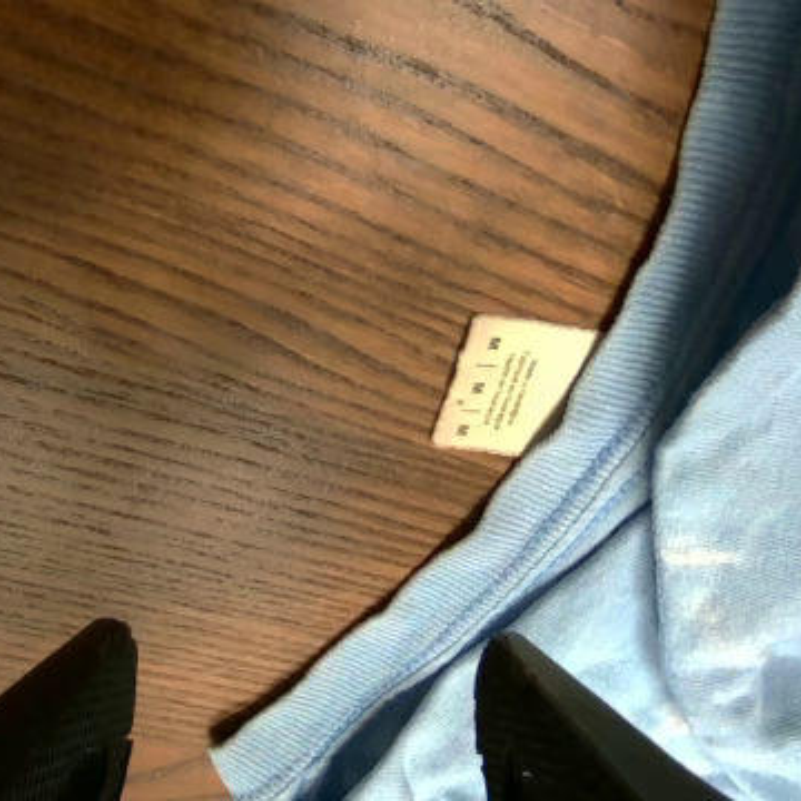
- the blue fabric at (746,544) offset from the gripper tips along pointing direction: 5.5 cm.
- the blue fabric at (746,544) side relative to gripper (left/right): Right.
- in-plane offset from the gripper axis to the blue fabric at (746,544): Right by 9.4 cm, down by 2.3 cm.
